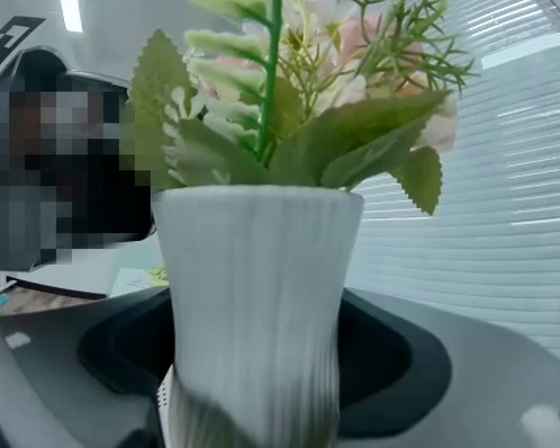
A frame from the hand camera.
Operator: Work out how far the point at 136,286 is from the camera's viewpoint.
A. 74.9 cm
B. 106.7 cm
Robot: B
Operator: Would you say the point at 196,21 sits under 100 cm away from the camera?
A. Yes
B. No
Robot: B
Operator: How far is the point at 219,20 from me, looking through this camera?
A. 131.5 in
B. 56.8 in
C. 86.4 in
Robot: B
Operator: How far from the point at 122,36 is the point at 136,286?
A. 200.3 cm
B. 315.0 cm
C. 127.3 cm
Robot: B
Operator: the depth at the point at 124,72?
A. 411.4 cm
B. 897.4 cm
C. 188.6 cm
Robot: C
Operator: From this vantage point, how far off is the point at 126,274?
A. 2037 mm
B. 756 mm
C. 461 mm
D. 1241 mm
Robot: D
